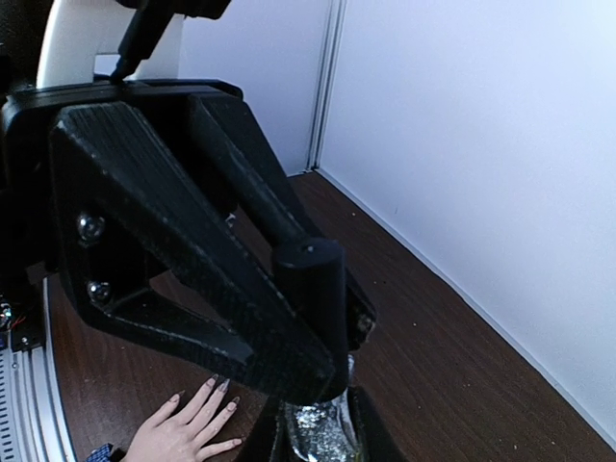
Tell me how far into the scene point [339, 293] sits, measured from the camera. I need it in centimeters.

6.4

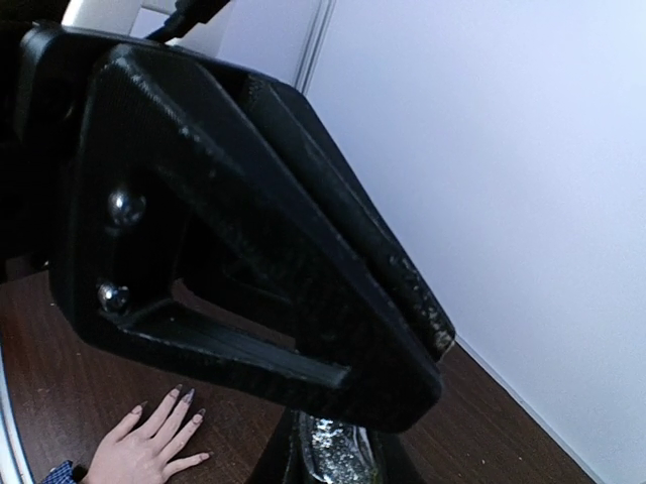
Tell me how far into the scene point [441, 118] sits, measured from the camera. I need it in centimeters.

57.8

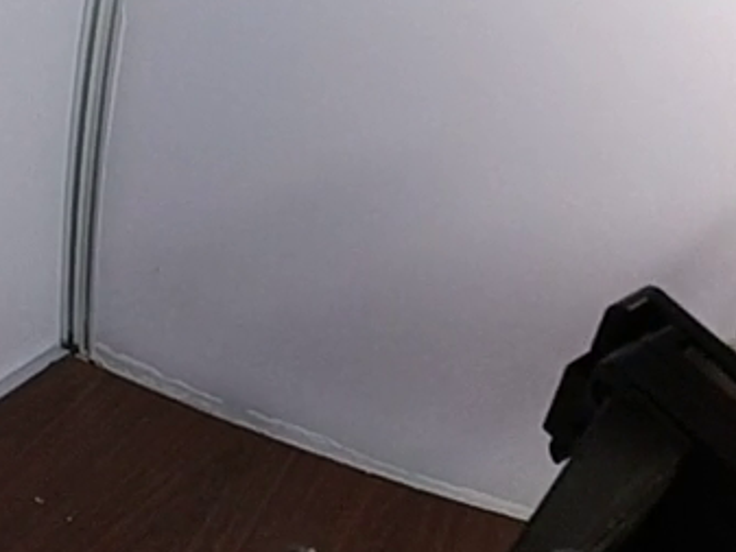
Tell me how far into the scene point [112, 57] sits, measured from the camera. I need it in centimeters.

75.2

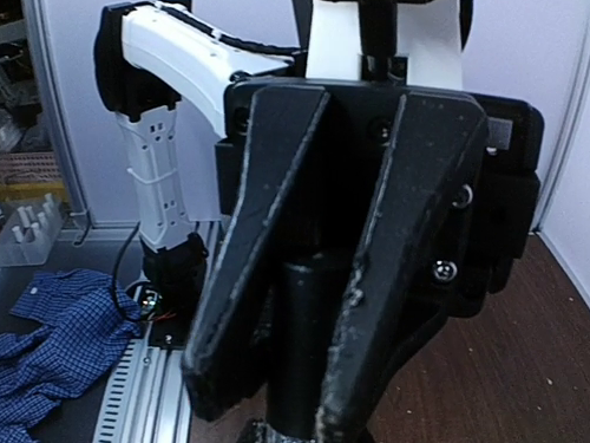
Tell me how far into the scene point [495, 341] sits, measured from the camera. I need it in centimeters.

56.4

